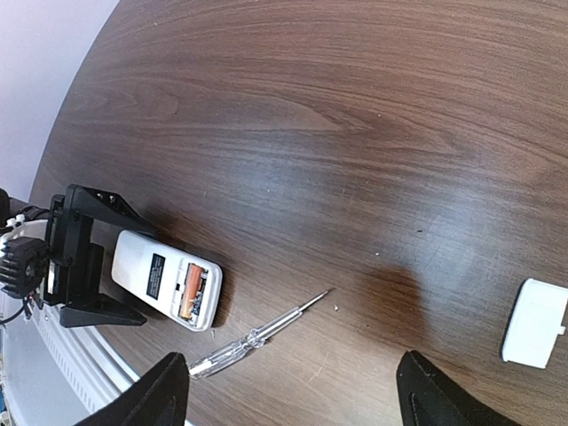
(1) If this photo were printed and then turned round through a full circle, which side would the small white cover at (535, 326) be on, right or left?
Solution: right
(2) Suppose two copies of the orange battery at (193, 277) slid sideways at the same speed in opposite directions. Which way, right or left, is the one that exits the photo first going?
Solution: left
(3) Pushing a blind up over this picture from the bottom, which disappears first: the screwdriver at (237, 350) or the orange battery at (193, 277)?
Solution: the screwdriver
